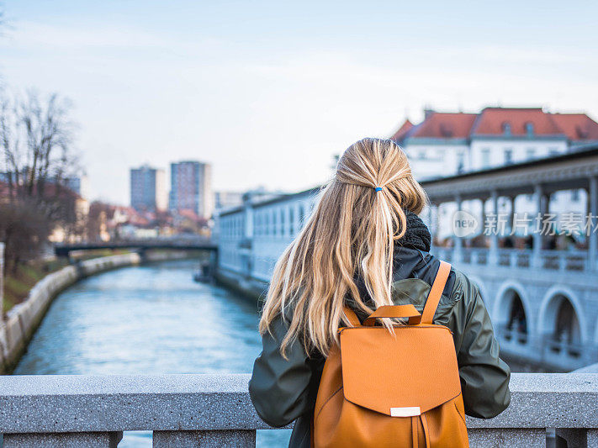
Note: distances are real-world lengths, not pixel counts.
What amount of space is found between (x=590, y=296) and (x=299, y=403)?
1715 centimetres

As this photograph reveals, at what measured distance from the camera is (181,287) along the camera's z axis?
53.3 m

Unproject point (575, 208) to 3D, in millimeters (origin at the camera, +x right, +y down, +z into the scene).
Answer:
(23084, -1263, 49133)

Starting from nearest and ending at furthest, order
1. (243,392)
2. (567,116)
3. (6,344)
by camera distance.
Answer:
1. (243,392)
2. (6,344)
3. (567,116)

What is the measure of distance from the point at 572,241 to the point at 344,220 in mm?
21786

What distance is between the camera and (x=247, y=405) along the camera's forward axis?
2.28 metres

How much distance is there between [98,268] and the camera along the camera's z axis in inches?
2735

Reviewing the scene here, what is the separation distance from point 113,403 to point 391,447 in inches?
47.3

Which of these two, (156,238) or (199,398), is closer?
(199,398)

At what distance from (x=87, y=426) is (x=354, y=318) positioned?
125cm

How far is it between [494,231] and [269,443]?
1077cm

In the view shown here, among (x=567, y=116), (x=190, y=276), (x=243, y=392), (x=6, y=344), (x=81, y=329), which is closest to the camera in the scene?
(x=243, y=392)

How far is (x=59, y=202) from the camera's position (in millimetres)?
38852

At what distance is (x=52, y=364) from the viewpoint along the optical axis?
2172 cm

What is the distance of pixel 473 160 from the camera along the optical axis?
55957 mm

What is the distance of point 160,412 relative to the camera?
2281 millimetres

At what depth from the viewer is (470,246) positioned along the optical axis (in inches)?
1125

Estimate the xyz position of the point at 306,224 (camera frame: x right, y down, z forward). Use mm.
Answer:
(24, 3, 1828)

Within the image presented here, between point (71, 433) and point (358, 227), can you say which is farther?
point (71, 433)

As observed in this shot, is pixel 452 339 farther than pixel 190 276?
No

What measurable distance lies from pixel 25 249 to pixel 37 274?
374 inches

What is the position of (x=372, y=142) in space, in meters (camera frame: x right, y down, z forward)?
(0.23, -0.26, 1.85)

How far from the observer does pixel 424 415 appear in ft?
5.21
